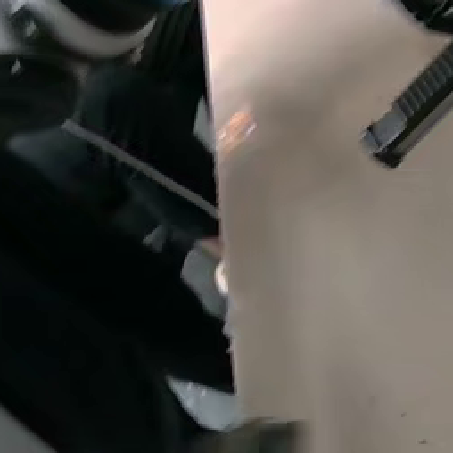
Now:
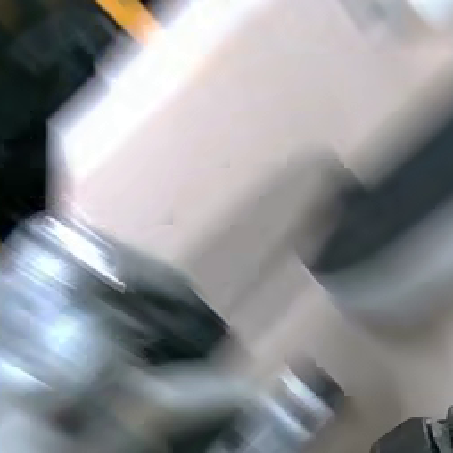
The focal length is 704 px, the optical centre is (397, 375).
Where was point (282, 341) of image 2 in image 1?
out of view
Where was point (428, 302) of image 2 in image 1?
out of view
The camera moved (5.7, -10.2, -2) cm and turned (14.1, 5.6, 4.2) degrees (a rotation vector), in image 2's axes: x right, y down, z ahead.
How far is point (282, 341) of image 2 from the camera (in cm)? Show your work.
Match in image 1: out of view, so can't triangulate
Estimated depth ~ 30.1 cm
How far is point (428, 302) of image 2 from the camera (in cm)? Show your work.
Match in image 1: out of view, so can't triangulate
Estimated depth ~ 26.3 cm
